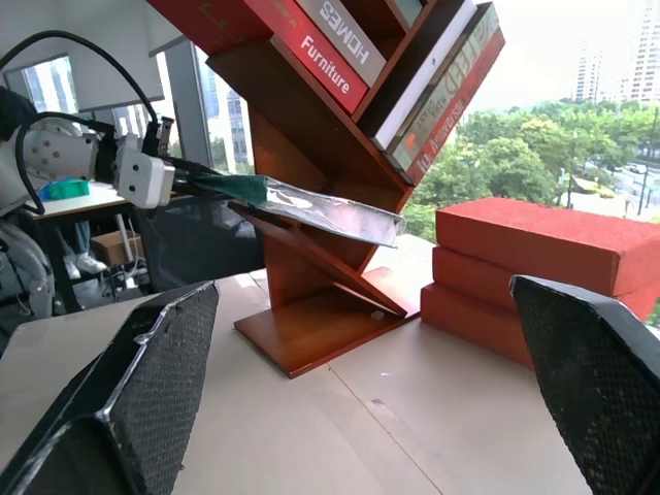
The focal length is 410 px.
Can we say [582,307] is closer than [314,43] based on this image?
Yes

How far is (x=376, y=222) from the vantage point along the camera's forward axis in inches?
17.26

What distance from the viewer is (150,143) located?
1.230ft

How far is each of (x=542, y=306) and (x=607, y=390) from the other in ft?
0.075

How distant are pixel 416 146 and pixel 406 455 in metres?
0.309

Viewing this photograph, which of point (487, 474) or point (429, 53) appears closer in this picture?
point (487, 474)

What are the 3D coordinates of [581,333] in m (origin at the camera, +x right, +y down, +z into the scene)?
(0.047, 0.016, 0.074)

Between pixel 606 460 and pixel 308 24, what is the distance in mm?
385

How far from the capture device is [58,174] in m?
0.393

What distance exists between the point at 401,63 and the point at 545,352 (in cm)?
42.7

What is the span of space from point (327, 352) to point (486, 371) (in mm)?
179

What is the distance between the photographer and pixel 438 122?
18.17 inches

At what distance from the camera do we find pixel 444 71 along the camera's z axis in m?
0.445

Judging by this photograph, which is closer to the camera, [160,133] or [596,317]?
[596,317]

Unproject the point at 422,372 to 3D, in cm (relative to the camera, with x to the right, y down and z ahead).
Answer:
(10.9, 13.8, 44.7)

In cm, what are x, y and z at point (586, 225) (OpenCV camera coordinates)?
(27.9, -2.3, 42.7)

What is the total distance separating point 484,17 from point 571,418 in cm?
49.9

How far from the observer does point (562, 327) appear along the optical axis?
0.079 m

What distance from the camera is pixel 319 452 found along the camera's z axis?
1.168 ft

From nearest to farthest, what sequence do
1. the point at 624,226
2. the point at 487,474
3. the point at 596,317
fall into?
1. the point at 596,317
2. the point at 487,474
3. the point at 624,226

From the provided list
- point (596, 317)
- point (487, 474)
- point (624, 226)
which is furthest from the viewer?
point (624, 226)

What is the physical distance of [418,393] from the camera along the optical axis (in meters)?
0.416

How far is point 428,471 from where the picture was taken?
326 mm
